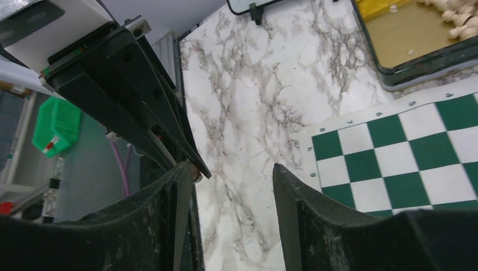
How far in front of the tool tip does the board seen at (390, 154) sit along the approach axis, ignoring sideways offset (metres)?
Approx. 0.090 m.

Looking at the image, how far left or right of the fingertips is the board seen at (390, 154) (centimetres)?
Right 18.7 cm.

